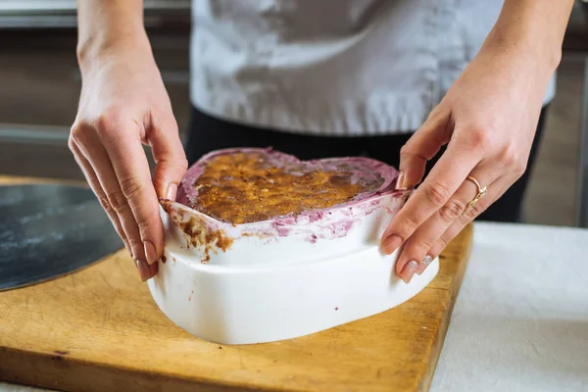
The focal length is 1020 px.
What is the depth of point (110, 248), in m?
0.842
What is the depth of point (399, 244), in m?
0.721
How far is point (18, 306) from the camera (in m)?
0.758
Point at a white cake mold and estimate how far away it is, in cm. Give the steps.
Position in the image: (279, 270)
Endpoints: (148, 284), (436, 259)
Size in pixels = sqrt((436 - 148)**2 + (284 - 259)**2) = 289 px
Physical size ~ 20.0 cm
Distance = focal length * physical size / size in pixels = 1020 * 20.0 / 289 = 70.6 cm
